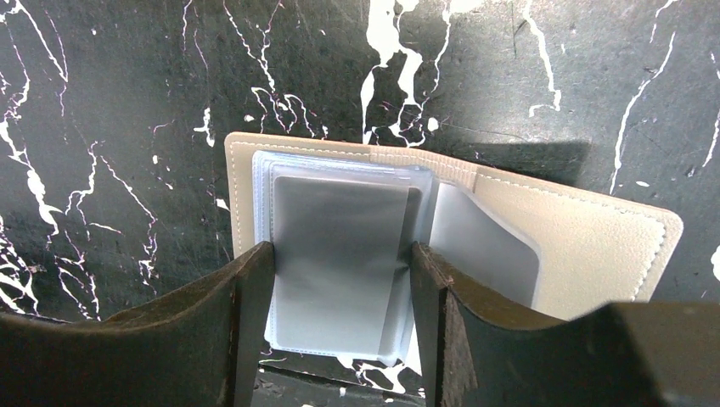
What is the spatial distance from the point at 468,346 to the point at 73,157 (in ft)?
0.621

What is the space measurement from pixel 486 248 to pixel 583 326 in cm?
9.3

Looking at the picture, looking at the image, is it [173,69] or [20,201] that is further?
[20,201]

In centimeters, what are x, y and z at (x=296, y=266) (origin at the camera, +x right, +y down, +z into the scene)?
(-2.6, 2.4, 14.8)

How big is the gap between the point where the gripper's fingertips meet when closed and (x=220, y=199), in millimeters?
61

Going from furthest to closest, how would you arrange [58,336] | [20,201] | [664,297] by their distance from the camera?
[20,201], [664,297], [58,336]

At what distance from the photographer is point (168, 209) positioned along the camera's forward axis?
172mm

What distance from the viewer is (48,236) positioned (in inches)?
7.54

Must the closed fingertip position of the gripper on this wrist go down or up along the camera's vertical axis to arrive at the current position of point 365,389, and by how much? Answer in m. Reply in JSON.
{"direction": "down", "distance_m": 0.084}

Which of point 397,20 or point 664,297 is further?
point 664,297

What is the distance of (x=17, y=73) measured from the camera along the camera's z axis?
15.5 cm

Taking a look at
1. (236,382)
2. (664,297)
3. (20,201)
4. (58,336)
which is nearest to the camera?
(58,336)

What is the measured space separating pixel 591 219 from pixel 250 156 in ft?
0.442

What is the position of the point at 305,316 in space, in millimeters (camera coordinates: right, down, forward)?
(-24, 48, 161)

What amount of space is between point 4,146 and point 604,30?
0.830ft

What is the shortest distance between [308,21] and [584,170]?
0.113 metres

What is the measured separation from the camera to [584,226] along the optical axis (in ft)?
0.440

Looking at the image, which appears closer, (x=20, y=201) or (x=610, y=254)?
(x=610, y=254)

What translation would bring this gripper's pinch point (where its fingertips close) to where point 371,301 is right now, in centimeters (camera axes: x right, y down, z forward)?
(1.2, 2.2, 0.7)

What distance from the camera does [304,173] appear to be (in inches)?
5.23

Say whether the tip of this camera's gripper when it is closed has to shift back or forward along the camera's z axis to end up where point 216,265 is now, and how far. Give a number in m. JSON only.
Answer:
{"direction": "forward", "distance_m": 0.032}

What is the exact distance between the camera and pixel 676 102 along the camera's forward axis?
0.121 m

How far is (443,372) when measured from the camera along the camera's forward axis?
8.6 centimetres

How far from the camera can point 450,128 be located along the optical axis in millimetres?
136

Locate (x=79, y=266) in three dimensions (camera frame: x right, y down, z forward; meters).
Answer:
(-0.152, 0.032, 0.197)

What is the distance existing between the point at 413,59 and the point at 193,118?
0.301ft

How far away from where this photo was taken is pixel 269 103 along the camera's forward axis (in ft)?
0.469
